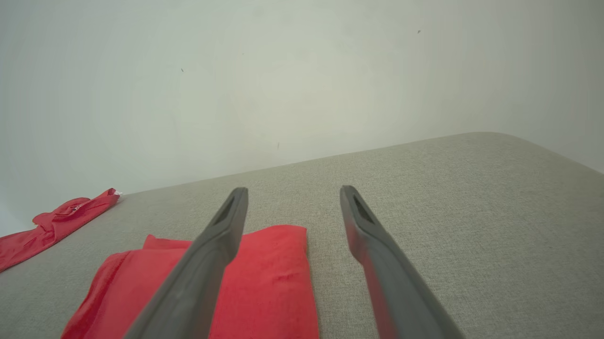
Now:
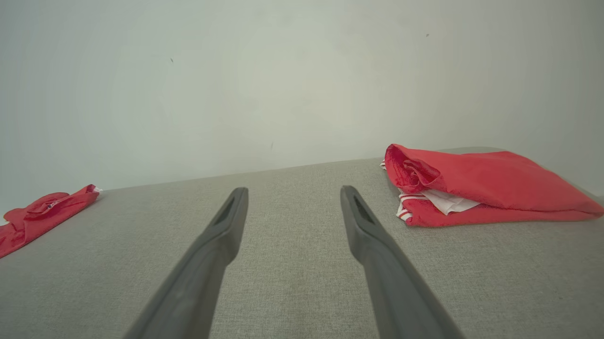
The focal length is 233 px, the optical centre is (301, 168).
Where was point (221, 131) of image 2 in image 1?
[230, 133]
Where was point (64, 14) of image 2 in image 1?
[82, 31]
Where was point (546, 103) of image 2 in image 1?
[542, 89]
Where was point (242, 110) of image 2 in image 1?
[250, 113]
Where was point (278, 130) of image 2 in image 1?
[285, 130]
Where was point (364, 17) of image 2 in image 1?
[360, 19]
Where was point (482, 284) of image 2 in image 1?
[479, 246]
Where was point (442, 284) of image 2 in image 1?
[443, 248]
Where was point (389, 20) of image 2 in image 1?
[384, 20]
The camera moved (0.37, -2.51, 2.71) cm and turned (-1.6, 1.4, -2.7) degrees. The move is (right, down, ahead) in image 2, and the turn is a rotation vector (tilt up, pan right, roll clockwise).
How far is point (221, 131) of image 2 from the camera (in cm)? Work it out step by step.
In image 1: (230, 133)
Lens distortion: small
With the camera's turn undone = (230, 133) rotated by (1.6, -1.4, 2.7) degrees = (225, 123)
Disparity in y = 123 - 131 = -8 px, too small to triangulate
Estimated depth ≈ 60.2 cm
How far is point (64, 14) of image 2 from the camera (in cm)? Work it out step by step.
In image 1: (82, 31)
Lens distortion: too large to triangulate
Estimated depth ≈ 50.9 cm
